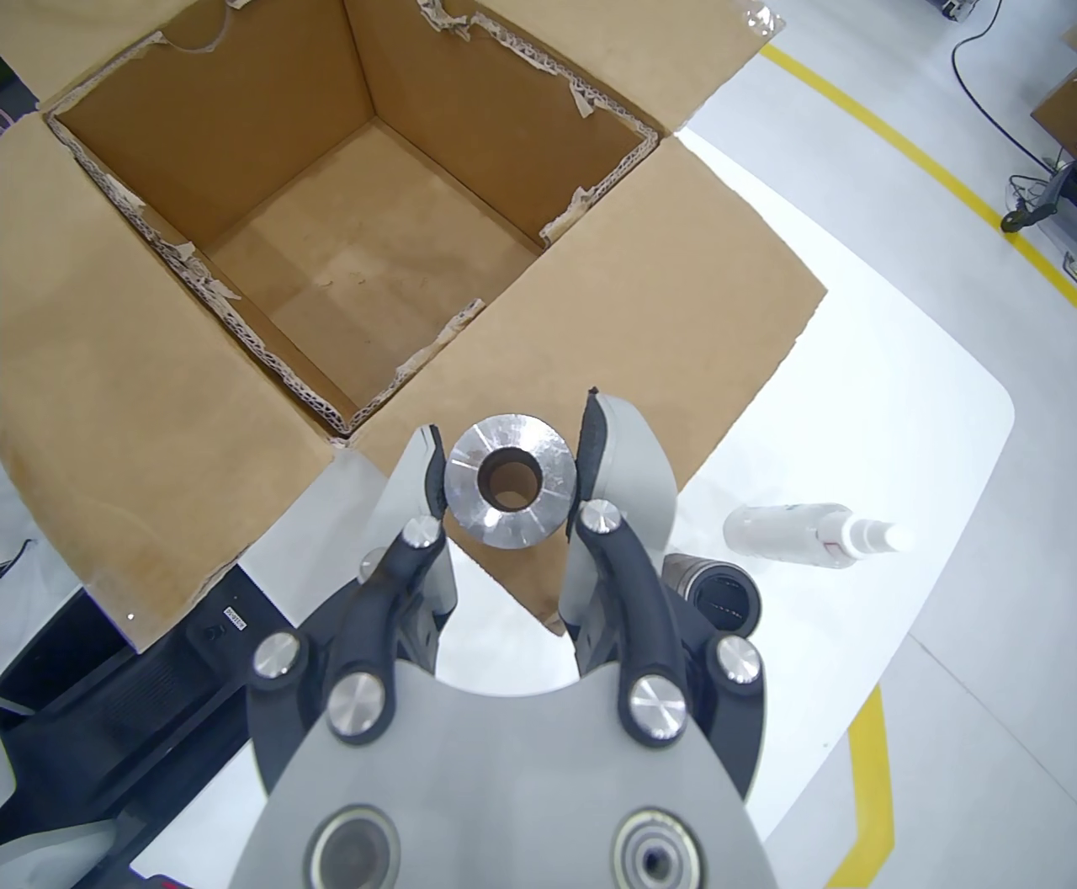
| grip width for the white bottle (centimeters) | 4 |
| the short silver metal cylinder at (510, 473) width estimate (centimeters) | 4 |
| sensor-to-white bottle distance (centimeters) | 22 |
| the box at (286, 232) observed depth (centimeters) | 36 |
